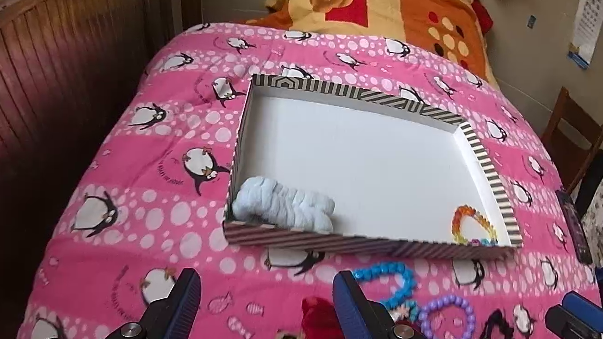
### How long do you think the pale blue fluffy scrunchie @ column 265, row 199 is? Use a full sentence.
At full length, the pale blue fluffy scrunchie @ column 265, row 199 measures close to 8.2 cm.

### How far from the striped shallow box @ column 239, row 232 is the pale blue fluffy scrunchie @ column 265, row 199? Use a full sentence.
The striped shallow box @ column 239, row 232 lies at a distance from the pale blue fluffy scrunchie @ column 265, row 199 of about 3.4 cm.

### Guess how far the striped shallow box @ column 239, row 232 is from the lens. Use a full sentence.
In camera coordinates, the striped shallow box @ column 239, row 232 has a depth of 22.6 cm.

